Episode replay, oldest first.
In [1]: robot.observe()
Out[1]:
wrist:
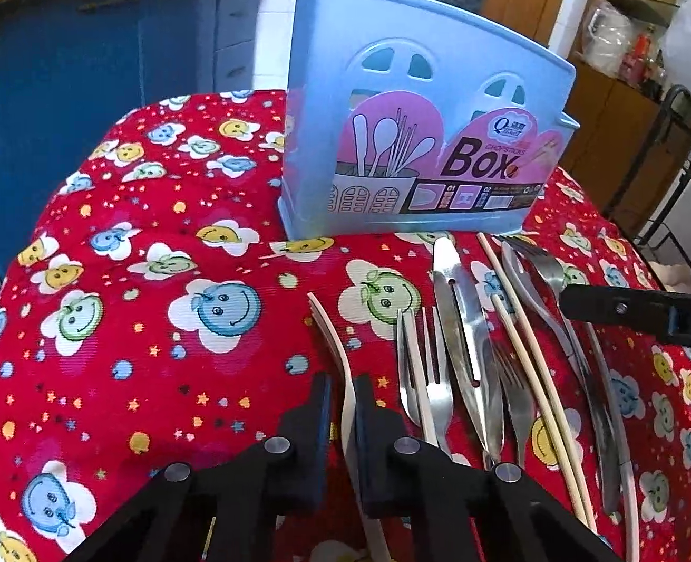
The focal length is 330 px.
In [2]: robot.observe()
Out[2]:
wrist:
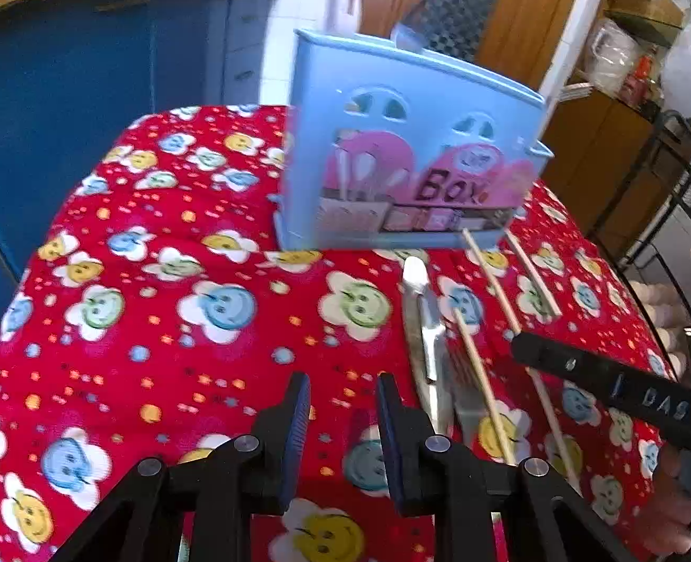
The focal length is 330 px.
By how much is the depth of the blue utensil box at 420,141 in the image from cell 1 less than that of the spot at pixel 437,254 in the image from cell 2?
3.2 in
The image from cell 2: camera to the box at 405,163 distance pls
about 6.7 in
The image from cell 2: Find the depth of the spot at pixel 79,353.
about 5.0 in
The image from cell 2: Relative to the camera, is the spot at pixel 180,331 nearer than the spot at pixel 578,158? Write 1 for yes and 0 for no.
1
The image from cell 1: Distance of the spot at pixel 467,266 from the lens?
about 7.0 in
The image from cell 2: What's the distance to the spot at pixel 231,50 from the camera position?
about 32.9 in
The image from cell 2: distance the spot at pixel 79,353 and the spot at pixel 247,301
about 3.9 in
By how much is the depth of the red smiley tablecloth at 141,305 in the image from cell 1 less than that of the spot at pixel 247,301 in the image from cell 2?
1.6 in
